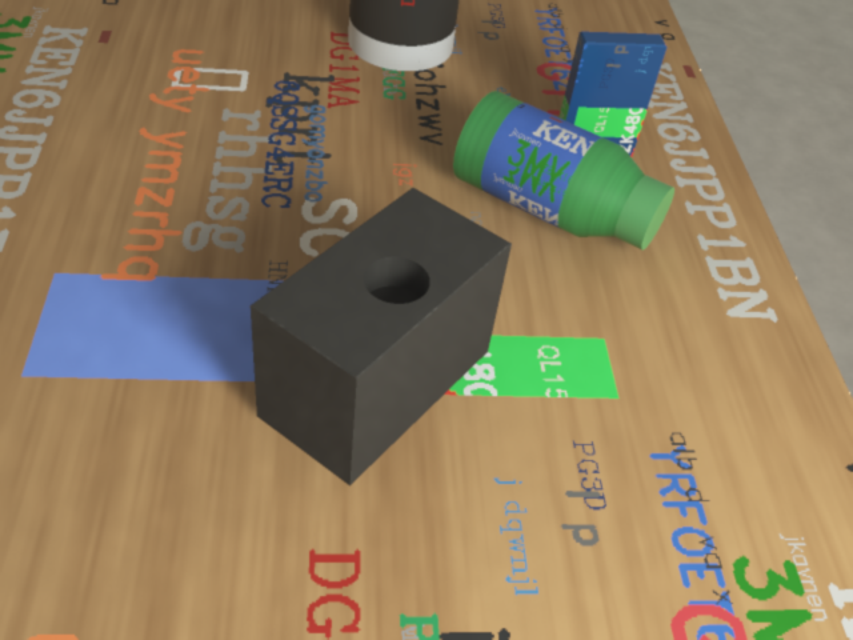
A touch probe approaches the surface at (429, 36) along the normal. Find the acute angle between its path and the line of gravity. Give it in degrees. 90
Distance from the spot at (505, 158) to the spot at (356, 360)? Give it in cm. 16
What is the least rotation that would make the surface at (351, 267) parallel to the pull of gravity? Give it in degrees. 90
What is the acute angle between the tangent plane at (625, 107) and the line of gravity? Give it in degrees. 0
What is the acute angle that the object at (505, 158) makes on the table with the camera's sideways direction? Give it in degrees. 34
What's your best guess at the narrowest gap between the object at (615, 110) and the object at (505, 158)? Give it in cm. 1
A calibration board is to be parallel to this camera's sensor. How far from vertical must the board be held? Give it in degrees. 46
